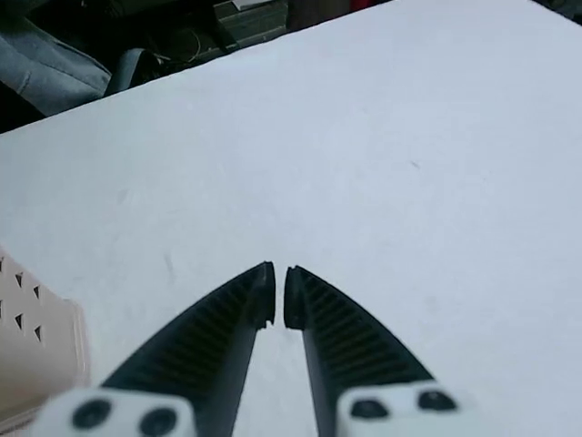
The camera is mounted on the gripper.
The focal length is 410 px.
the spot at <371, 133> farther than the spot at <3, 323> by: 16 centimeters
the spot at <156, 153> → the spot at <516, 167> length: 30 centimeters
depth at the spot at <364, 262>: 28 centimeters
